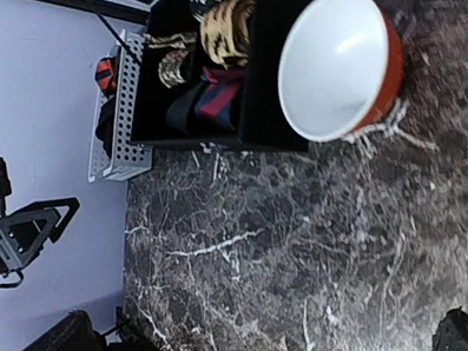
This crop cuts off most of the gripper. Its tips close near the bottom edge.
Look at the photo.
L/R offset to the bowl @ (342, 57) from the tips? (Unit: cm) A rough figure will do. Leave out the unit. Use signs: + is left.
-6

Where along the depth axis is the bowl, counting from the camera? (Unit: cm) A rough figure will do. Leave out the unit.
33

